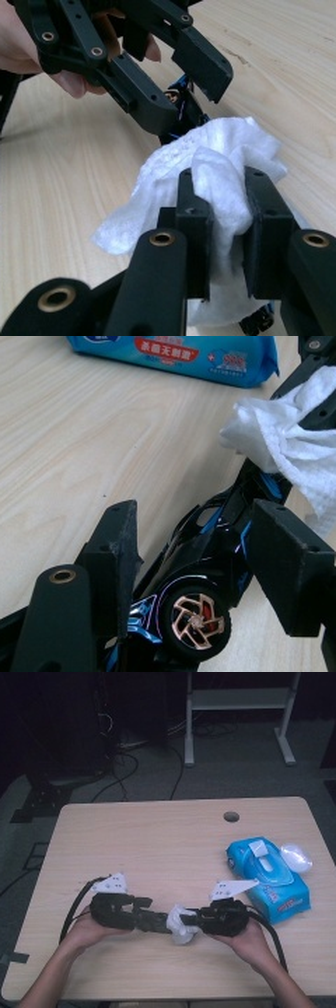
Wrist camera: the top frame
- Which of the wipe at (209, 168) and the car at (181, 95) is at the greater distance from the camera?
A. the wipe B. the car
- B.
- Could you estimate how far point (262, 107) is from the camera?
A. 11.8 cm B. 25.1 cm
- B.
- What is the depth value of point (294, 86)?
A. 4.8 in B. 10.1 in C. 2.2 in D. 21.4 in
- B.
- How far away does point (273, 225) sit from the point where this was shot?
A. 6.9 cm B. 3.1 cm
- A.
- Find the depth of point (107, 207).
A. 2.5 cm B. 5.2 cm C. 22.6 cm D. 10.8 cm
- C.
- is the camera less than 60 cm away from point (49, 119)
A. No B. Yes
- B.
